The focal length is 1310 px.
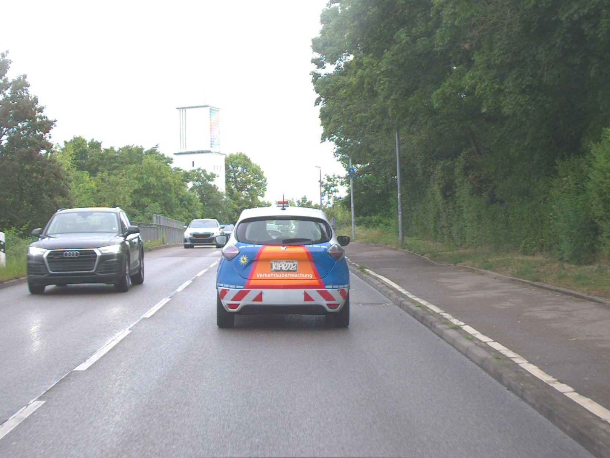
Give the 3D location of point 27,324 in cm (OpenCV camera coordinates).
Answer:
(-377, 129, 1772)

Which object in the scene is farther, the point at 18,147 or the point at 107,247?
the point at 18,147

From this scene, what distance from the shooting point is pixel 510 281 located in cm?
2420

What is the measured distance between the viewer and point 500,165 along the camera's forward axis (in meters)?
41.6

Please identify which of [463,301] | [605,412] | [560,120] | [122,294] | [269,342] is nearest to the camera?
[605,412]

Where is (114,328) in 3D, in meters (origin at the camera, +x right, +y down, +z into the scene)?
(-2.42, 1.26, 16.60)

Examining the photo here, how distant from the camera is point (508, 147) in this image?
38675mm

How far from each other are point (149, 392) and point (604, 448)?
13.8 feet

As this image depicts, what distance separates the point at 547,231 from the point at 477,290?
963cm

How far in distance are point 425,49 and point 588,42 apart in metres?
9.63

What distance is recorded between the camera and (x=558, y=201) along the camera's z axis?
3111cm

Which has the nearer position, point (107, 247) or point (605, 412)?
point (605, 412)

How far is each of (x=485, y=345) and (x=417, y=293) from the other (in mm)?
8546

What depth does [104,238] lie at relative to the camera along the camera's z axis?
25242 millimetres

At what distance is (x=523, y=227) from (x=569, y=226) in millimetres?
8595

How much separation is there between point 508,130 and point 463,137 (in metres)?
9.63

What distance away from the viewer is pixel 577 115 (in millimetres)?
32328

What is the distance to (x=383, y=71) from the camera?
33741 mm

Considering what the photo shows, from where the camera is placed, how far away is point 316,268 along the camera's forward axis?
15770 millimetres

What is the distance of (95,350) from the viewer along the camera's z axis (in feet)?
46.2

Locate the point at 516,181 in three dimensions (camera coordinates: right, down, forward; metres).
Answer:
(5.90, -1.33, 36.46)

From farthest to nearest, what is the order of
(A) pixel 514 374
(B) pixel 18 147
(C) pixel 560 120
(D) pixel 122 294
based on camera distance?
1. (B) pixel 18 147
2. (C) pixel 560 120
3. (D) pixel 122 294
4. (A) pixel 514 374

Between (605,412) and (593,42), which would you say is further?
(593,42)
